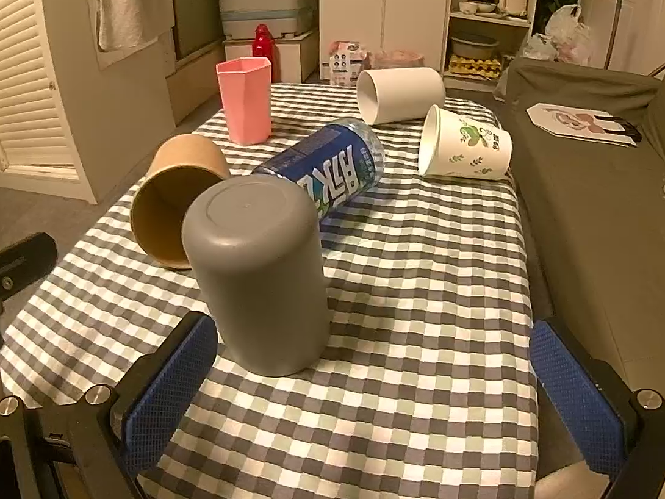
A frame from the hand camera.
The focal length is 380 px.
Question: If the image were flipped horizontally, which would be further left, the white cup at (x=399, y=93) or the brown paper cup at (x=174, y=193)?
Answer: The white cup

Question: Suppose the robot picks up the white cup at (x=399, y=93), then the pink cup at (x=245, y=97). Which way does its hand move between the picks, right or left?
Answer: Left

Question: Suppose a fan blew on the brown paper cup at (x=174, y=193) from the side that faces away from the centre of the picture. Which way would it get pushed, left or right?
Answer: Right

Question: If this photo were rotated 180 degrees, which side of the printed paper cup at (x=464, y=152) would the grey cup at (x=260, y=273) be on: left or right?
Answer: Right

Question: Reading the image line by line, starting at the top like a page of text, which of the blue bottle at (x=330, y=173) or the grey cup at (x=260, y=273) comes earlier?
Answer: The blue bottle

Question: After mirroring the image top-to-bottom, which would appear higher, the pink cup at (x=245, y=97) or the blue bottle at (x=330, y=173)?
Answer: The blue bottle

